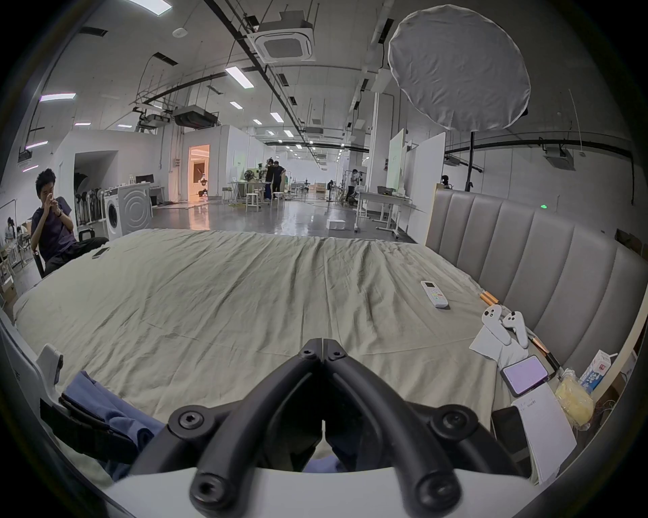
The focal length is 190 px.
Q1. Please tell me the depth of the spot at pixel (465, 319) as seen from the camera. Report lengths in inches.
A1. 16.2 in.

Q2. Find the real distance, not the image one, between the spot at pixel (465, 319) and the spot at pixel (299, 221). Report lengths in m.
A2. 3.636 m.

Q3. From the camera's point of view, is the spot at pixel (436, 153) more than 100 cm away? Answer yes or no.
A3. Yes.

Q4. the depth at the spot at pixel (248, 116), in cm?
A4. 579.4 cm.

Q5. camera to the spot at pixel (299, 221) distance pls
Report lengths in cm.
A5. 381.6 cm.

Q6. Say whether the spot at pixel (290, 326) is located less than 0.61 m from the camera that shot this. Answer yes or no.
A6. Yes.

